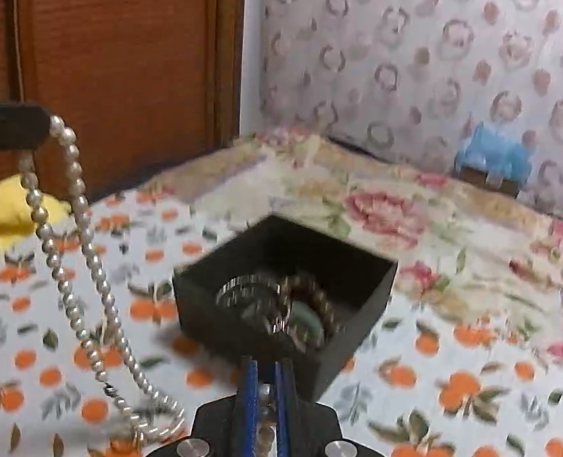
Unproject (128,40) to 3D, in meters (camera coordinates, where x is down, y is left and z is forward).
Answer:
(-0.545, 0.422, 0.998)

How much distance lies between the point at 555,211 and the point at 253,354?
2.05 metres

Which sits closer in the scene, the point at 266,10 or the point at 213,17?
the point at 213,17

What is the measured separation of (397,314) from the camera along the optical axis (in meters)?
0.35

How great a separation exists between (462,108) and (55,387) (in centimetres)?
208.0

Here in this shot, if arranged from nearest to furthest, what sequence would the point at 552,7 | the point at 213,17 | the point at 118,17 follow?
the point at 118,17 → the point at 213,17 → the point at 552,7

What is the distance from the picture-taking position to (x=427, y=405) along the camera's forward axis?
263 millimetres

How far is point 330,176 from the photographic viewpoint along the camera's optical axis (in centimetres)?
135.1

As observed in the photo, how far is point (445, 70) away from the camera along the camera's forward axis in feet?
5.96

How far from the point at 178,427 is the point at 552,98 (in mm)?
2094

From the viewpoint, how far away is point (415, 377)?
0.29 metres

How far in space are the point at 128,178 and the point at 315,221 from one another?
0.54 m

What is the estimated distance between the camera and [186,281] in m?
0.30

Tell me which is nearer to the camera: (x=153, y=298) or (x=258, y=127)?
(x=153, y=298)

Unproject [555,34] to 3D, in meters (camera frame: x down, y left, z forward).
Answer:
(-0.971, -1.307, 1.438)

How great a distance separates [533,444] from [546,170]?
6.339 ft

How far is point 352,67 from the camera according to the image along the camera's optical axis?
80.57 inches

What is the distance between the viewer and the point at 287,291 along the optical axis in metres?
0.34

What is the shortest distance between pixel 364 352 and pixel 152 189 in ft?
2.73

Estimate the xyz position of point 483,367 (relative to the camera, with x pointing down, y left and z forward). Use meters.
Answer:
(0.112, -0.171, 0.293)

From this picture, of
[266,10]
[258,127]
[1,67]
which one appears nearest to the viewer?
[1,67]

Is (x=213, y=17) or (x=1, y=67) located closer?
(x=1, y=67)

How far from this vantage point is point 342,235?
1.01 m
